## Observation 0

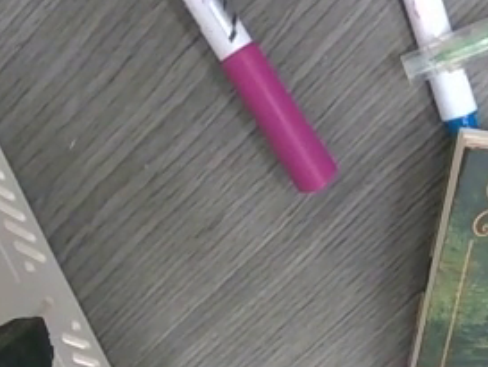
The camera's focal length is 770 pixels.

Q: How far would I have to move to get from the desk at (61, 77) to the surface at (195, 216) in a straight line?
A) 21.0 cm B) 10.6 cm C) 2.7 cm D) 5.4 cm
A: D)
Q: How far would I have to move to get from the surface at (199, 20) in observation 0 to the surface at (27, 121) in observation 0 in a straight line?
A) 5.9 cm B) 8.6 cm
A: A)
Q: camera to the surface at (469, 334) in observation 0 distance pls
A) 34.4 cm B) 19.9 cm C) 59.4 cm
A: B)
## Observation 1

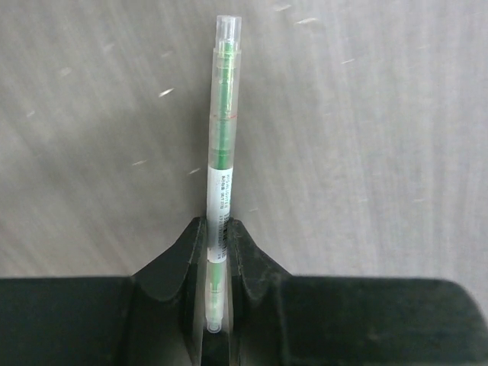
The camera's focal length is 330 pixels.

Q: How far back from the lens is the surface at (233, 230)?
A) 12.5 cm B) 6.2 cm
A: A)
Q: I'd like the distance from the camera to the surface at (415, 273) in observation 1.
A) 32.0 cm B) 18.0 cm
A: B)
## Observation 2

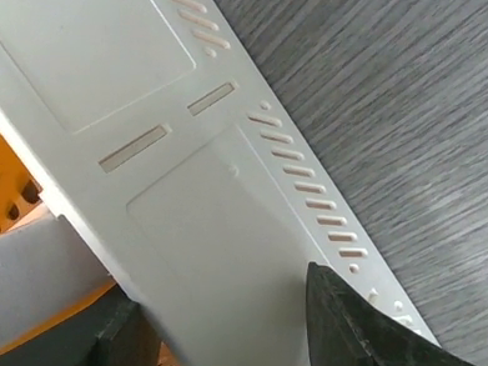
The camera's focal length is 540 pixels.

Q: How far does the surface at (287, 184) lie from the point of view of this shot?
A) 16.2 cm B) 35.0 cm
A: A)
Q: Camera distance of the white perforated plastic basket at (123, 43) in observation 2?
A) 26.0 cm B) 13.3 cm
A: B)
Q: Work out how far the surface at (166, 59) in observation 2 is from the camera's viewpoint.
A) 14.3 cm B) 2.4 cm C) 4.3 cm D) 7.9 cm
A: A)
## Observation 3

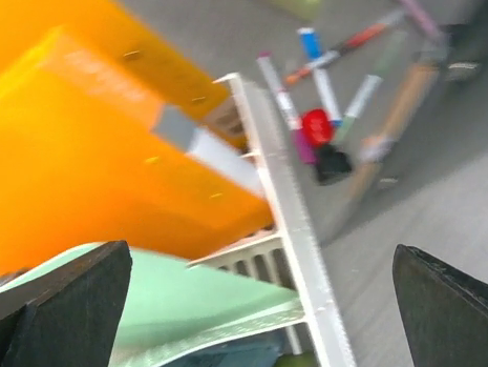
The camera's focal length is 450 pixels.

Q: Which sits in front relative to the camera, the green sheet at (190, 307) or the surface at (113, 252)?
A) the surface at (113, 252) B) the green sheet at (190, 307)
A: A)
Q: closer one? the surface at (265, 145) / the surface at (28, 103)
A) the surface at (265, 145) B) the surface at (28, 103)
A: B)
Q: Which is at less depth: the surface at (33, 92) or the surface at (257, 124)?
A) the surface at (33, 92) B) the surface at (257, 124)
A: A)
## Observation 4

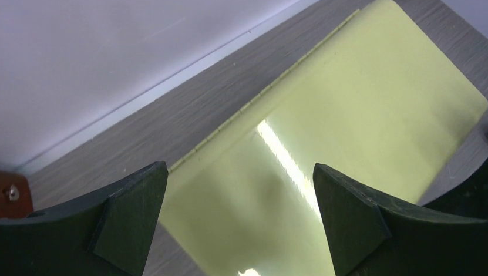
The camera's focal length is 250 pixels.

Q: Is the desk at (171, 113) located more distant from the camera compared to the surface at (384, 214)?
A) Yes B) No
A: A)
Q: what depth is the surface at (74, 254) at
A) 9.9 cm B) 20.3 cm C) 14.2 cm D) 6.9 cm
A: D)
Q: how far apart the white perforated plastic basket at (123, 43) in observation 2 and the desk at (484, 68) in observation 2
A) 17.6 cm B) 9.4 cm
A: B)
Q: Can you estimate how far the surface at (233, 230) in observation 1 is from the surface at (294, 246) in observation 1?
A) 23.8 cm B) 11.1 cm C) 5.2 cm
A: C)
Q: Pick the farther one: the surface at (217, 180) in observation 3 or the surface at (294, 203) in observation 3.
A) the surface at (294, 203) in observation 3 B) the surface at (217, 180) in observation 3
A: A)
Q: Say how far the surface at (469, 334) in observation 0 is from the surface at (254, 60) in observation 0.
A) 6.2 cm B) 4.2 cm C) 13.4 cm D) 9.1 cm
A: D)
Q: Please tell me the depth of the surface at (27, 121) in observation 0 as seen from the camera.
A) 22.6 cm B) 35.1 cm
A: A)
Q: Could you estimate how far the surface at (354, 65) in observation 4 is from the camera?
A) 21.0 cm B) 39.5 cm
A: A)
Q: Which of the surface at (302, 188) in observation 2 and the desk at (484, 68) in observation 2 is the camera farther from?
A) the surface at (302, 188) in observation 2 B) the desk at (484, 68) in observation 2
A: A)
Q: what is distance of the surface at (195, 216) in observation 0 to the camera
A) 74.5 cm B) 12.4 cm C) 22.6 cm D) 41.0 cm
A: C)
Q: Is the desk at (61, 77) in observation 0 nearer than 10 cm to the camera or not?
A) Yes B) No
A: B)
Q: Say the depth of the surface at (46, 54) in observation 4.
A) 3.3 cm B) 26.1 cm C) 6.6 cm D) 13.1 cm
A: B)
